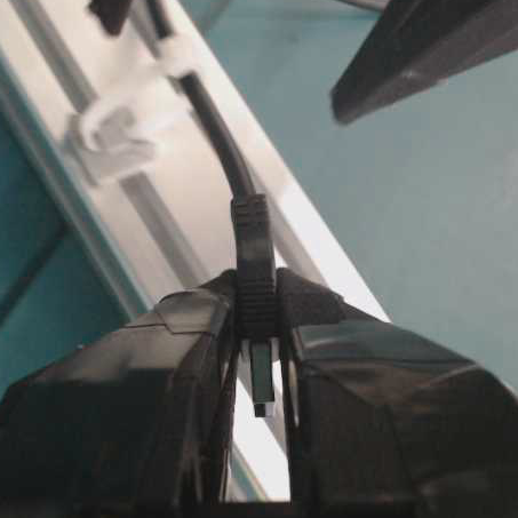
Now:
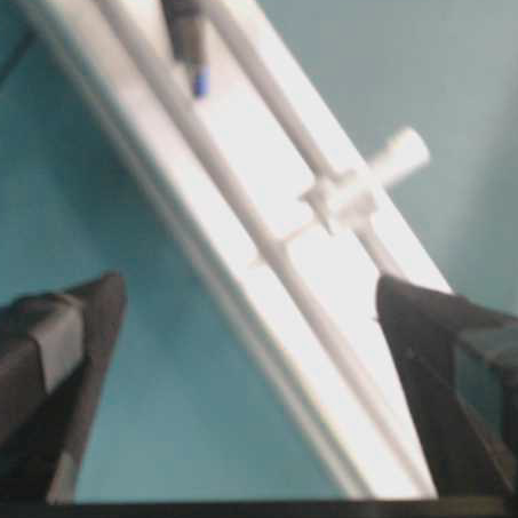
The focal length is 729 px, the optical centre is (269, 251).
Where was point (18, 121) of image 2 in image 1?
[27, 335]
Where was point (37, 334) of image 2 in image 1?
on the gripper
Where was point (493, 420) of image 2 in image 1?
on the gripper
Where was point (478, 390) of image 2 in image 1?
on the gripper
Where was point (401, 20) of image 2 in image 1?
[454, 194]
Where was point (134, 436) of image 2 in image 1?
out of view
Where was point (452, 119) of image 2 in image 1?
[515, 306]
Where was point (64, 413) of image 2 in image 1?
on the gripper
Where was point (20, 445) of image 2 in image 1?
on the gripper
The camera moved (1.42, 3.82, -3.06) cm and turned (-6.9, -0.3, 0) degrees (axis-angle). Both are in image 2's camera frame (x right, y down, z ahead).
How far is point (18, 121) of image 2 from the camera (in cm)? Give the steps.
Match in image 1: (27, 335)
Lens distortion: small
With the camera's turn undone = (27, 335) rotated by (6.9, 0.3, 0) degrees = (33, 247)
Parallax in y = 247 - 121 = 126 px
Pixels from centre = 247 - 251 = -4 px
Depth = (focal length * move down - pixels from centre * move ahead) / parallax = (729 * 3.82 - (-4) * (-3.06)) / 126 = (2784.78 - 12.24) / 126 = 2772.54 / 126 = 22.0 cm
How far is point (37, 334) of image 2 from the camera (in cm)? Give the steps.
Match in image 1: it moves with the camera, so can't triangulate
Depth ≈ 10.7 cm
